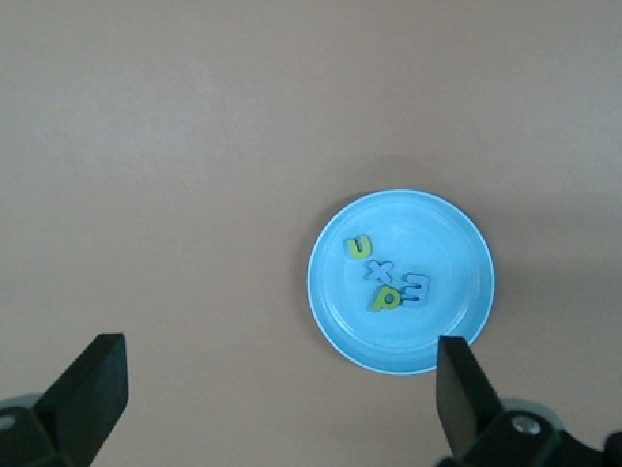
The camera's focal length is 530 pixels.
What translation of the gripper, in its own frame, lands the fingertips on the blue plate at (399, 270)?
Right by 10.4 centimeters, then down by 9.0 centimeters, then forward by 41.7 centimeters.
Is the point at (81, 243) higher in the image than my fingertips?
Yep.
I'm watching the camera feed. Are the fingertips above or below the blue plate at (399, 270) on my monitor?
Below.
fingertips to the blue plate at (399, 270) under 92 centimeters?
Yep.
